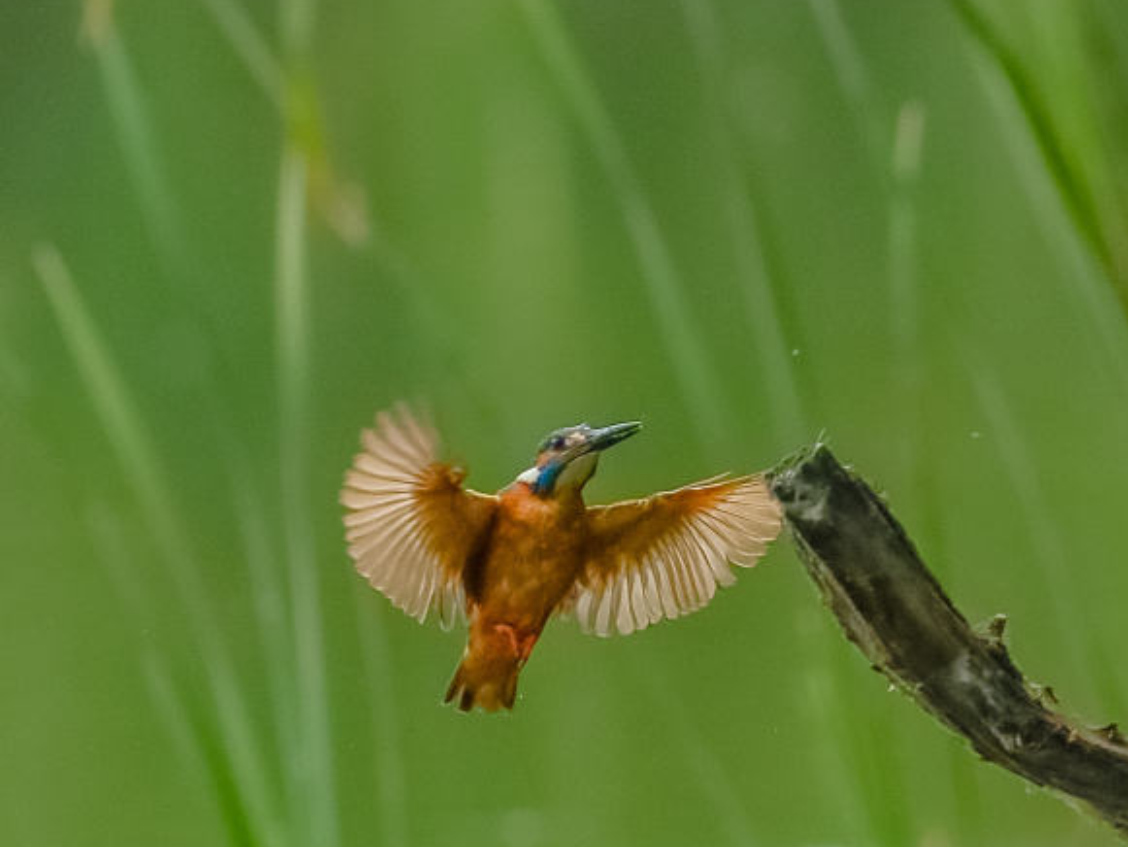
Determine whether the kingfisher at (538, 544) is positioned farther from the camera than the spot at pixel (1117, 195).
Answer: Nope
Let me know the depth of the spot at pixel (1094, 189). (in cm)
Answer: 165.0
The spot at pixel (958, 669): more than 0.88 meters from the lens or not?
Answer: Yep
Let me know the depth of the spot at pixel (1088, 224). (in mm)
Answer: 1653
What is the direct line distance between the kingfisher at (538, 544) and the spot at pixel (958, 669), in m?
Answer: 0.235
